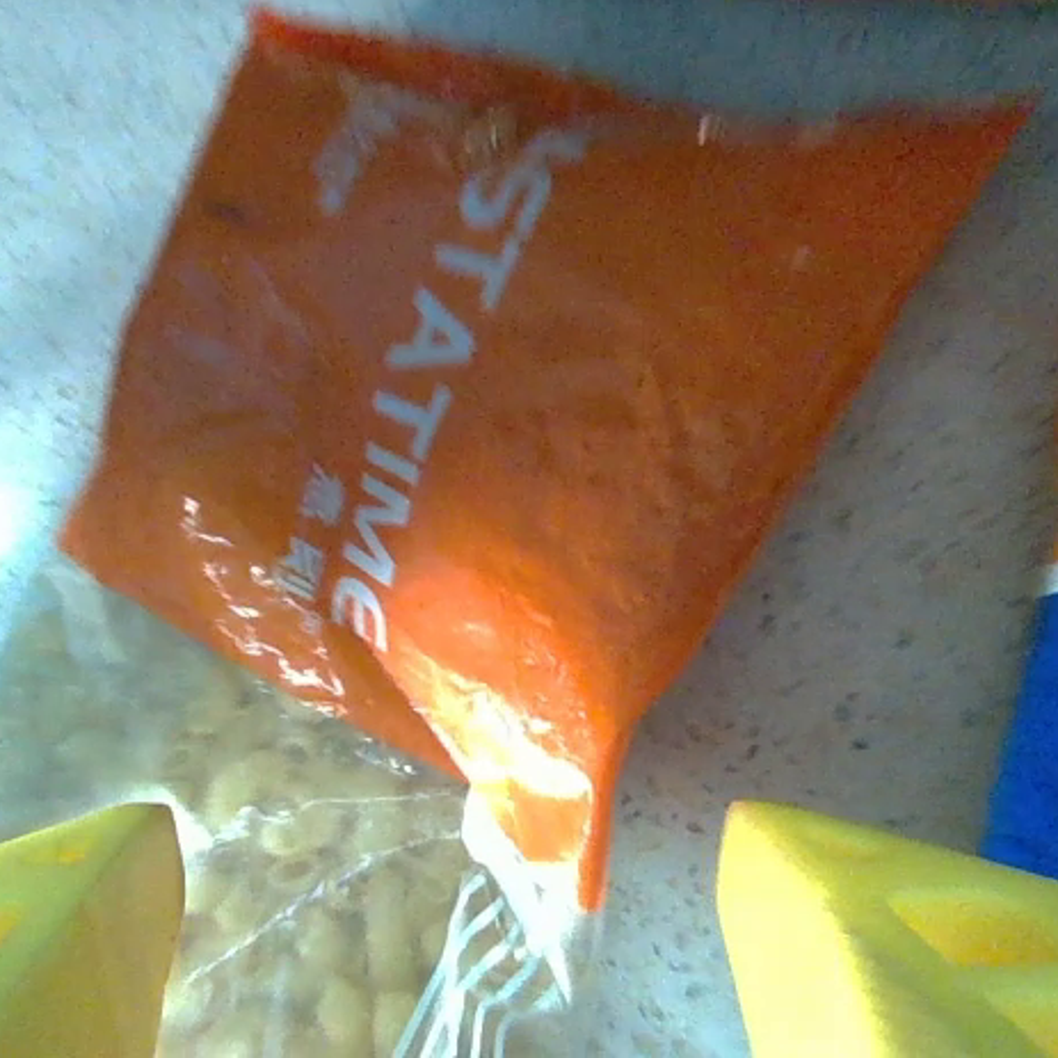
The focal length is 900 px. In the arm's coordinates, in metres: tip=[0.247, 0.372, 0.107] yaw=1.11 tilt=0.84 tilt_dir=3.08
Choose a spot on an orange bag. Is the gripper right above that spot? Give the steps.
Orange bag: at (547, 396)
Where the gripper would land: (586, 829)
Gap right in the image ≈ 0.000 m
Gap up in the image ≈ 0.069 m
Image right, in the arm's axes = (cos(yaw), sin(yaw)) = (cos(1.11), sin(1.11)) = (0.445, 0.896)
Image up, in the arm's axes = (-sin(yaw), cos(yaw)) = (-0.896, 0.445)
Move = gap right × image right + gap up × image up = 0.000 × (0.445, 0.896) + 0.069 × (-0.896, 0.445) = (-0.062, 0.031) m
New position = tip + move = (0.247, 0.372) + (-0.062, 0.031) = (0.185, 0.403) m
Length of the move = √((-0.062)² + 0.031²) = 0.069 m
Lined up (within 0.02 m)? 0.069 ≥ 0.02, so no
